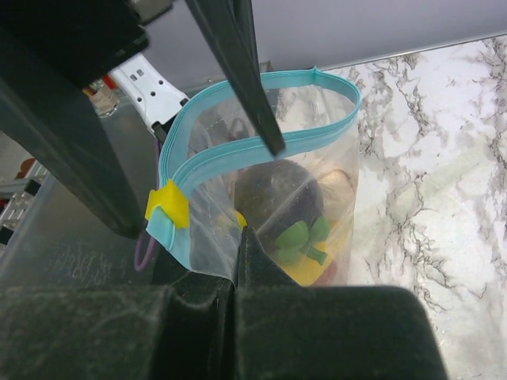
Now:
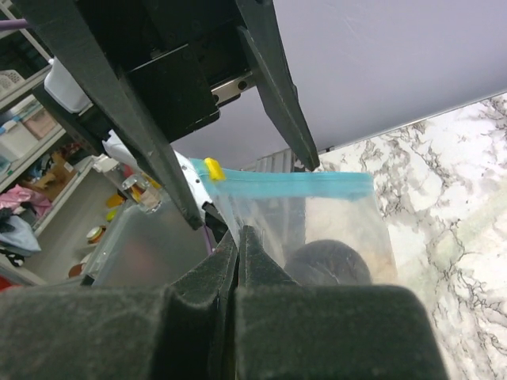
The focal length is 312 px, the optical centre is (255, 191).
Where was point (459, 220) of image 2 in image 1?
[425, 173]
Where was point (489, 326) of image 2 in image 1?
[425, 281]
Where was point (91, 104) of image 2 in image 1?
out of view
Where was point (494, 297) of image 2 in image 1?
[438, 255]
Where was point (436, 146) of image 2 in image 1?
[423, 87]
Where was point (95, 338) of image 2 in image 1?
on the gripper
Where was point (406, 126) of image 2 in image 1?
[397, 56]
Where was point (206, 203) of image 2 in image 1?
[157, 123]
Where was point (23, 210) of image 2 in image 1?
out of view
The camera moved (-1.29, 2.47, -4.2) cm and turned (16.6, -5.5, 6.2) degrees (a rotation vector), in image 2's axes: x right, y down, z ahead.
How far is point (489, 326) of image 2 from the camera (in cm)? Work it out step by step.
Match in image 1: (425, 281)
Lens distortion: small
Corrected for the turn = (425, 281) rotated by (-16.6, 5.5, -6.2) degrees = (510, 375)
Shift in y = 375 − 326 = 49 px
Pixels from centre = 375 − 191 = 184 px
Depth = (focal length × move down − pixels from centre × move ahead) ÷ shift = (312 × 2.47 − 184 × (-4.2)) ÷ 49 = (770.64 − (-772.8)) ÷ 49 = 1543.44 ÷ 49 = 31.5 cm
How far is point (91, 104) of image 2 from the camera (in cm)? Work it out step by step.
Match in image 1: out of view, so can't triangulate
Estimated depth ≈ 45.6 cm
